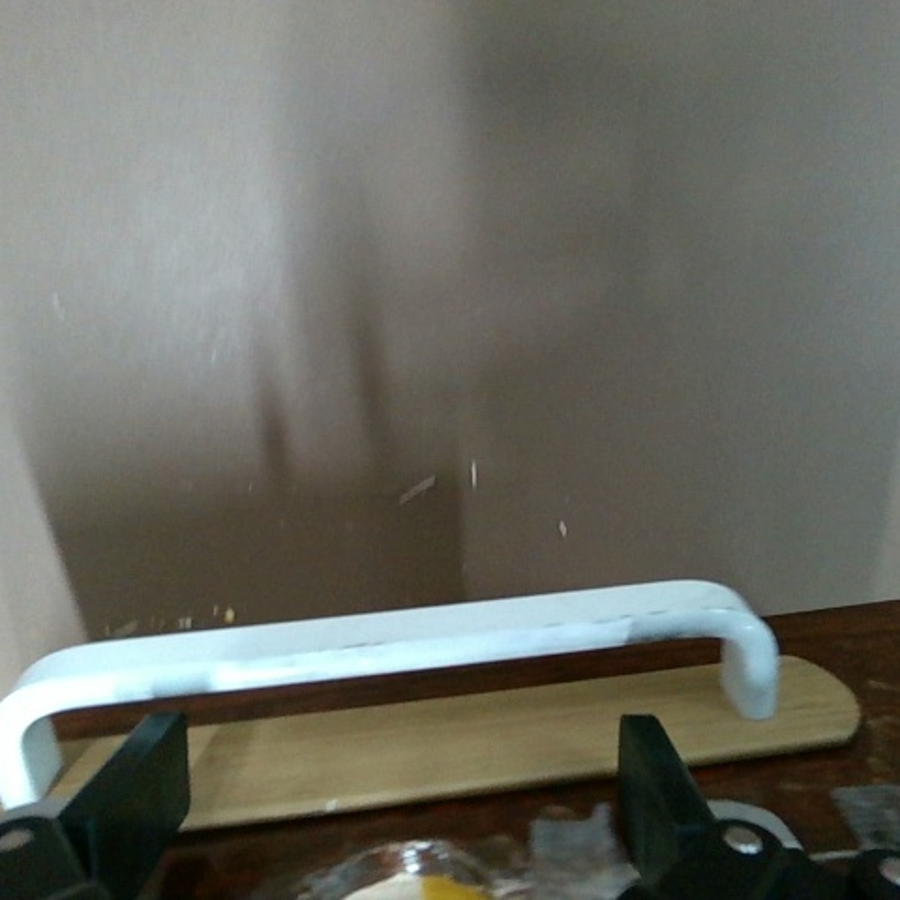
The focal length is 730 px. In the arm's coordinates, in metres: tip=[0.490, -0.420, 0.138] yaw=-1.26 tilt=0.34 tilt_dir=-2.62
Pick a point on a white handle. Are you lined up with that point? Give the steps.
White handle: pixel (220, 660)
Where the gripper would land: (394, 466)
Error right in the picture ≈ -0.039 m
Error up in the picture ≈ 0.019 m (measured parallel to the ground, though from here the point appears below the landing spot)
Picture right, in the arm's axes = (cos(yaw), sin(yaw)) = (cos(-1.26), sin(-1.26)) = (0.306, -0.952)
Picture up, in the arm's axes = (-sin(yaw), cos(yaw)) = (0.952, 0.306)
Move = error right × picture right + error up × picture up = -0.039 × (0.306, -0.952) + 0.019 × (0.952, 0.306) = (0.006, 0.043) m
New position = tip + move = (0.490, -0.420) + (0.006, 0.043) = (0.496, -0.377) m
Length of the move = √(0.006² + 0.043²) = 0.043 m
Lined up (within 0.02 m)? 0.043 ≥ 0.02, so no
